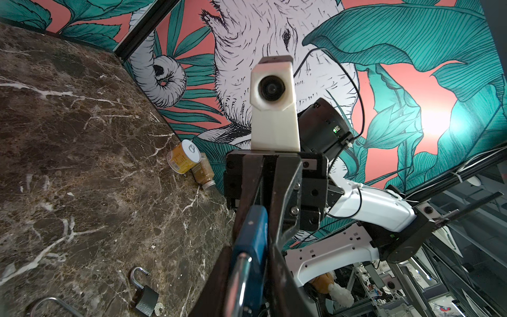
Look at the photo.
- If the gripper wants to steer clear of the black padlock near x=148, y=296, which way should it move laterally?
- Right
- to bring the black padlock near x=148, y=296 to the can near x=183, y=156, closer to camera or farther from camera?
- Farther
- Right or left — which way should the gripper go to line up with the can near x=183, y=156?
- Left
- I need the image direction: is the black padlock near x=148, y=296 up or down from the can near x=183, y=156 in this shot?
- Down
